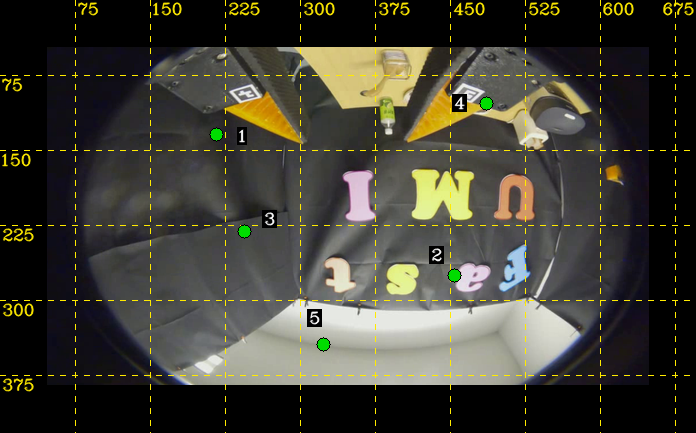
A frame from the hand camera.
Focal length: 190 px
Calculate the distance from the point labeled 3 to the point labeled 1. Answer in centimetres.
51.7 cm
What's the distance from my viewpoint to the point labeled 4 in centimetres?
5.8 cm
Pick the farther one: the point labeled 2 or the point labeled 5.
The point labeled 5
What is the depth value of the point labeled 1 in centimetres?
54.6 cm
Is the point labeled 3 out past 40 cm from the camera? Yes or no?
Yes
